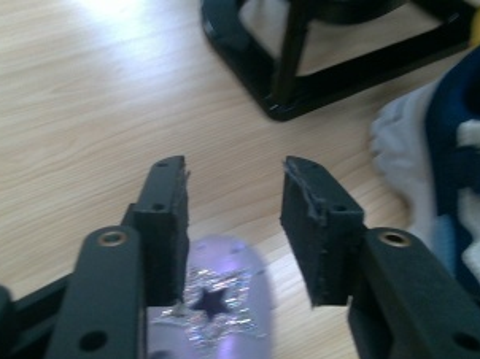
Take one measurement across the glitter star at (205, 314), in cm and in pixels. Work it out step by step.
Real size ≈ 3.8 cm
Opposite edges: (196, 269), (214, 352)
Size in pixels = √((214 - 196)² + (352 - 269)²) = 85 px
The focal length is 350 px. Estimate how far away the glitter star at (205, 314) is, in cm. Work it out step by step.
Distance from the camera = focal length · real size / size in pixels = 350 · 3.8 / 85 = 15.6 cm
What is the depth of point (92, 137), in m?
0.268
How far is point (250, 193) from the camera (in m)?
0.244
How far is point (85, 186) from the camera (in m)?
0.244
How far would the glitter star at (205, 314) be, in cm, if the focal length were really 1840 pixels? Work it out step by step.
Distance from the camera = focal length · real size / size in pixels = 1840 · 3.8 / 85 = 82.3 cm
